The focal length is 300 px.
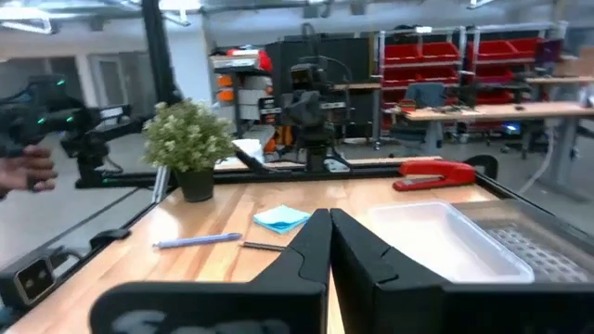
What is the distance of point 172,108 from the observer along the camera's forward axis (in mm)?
608

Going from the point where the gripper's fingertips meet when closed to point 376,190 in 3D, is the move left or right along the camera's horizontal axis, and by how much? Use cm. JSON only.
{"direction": "right", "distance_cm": 16.4}

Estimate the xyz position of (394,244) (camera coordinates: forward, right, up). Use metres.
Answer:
(0.452, 0.146, -0.114)

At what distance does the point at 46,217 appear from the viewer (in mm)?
2508

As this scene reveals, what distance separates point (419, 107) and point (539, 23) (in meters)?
2.607

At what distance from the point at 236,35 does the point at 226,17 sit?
0.961 feet

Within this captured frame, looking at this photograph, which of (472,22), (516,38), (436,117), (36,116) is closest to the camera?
(36,116)

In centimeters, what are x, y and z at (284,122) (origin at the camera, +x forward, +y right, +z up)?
(58.5, -2.7, 8.9)

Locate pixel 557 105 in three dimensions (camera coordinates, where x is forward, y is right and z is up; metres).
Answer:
(2.557, 2.225, 0.546)

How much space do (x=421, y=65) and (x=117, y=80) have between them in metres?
4.341

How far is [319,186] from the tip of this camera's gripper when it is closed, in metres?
0.617

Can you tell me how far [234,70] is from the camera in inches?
103.51

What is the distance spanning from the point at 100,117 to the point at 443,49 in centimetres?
398.9

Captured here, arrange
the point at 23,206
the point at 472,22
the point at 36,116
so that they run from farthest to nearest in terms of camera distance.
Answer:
1. the point at 472,22
2. the point at 23,206
3. the point at 36,116

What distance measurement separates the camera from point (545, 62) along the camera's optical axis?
340.6cm

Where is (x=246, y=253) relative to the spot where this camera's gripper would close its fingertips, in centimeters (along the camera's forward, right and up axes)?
(34.4, -8.9, -11.0)

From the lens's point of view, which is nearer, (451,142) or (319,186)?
(319,186)

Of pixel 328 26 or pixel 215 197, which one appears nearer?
pixel 215 197

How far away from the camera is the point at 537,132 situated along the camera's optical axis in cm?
339.8

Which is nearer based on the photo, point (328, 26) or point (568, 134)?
point (568, 134)

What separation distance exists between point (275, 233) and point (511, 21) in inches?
203.82

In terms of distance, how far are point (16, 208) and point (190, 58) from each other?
8.109ft

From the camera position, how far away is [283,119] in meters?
0.580

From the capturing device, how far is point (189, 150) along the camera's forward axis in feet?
1.899

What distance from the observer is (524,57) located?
3.470m

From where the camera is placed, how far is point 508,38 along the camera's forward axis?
3.678 m

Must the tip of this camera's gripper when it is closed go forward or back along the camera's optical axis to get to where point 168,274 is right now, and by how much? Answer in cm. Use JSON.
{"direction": "forward", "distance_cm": 30.5}
